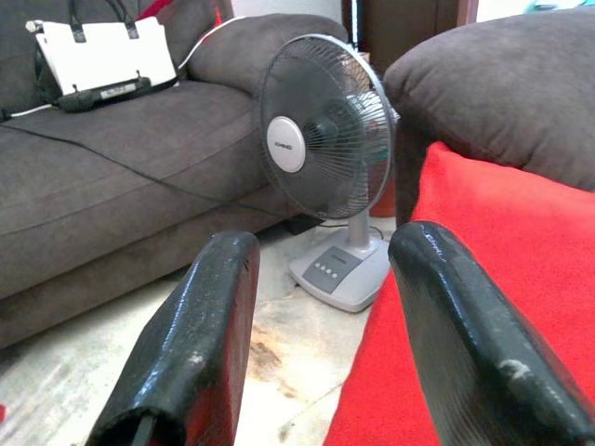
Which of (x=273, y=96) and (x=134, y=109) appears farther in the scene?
(x=134, y=109)

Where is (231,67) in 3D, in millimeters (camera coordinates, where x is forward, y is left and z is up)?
(927, 168, 383)

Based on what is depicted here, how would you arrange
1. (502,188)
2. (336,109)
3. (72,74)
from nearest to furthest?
(502,188), (336,109), (72,74)

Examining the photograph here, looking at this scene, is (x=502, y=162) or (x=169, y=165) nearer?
(x=502, y=162)

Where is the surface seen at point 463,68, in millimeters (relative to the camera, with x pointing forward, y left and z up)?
(427, -186, 176)

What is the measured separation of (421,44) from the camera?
1.642 ft

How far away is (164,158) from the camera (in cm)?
77.7

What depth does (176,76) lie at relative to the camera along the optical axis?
103.0 cm

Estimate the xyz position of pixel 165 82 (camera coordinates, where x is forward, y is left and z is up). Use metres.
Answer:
(0.988, 0.356, 0.369)

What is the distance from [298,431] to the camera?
25.87 inches

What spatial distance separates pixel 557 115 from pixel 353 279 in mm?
569

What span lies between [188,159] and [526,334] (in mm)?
800

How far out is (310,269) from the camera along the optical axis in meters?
0.930

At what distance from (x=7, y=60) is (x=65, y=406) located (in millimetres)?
863

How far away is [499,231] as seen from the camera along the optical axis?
0.351 meters

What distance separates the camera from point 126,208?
76.5 centimetres

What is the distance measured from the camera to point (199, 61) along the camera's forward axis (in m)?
1.101

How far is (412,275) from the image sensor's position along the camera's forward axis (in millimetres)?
90

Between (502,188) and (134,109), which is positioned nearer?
(502,188)

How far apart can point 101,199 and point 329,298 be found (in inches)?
20.67

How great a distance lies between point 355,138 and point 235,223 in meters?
0.427

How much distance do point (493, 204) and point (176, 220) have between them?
67.4 centimetres

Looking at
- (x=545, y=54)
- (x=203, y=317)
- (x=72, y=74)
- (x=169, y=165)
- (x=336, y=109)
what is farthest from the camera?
(x=72, y=74)
